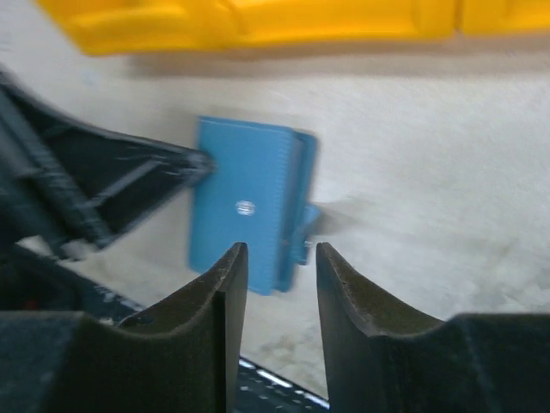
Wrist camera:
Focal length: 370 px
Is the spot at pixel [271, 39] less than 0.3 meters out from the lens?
Yes.

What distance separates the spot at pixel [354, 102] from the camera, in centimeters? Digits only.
20.9

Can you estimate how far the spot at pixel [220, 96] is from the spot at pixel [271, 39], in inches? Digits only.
2.7

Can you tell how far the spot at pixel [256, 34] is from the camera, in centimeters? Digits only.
19.3

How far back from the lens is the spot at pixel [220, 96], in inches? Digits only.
9.8

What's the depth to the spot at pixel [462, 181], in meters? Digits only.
0.189

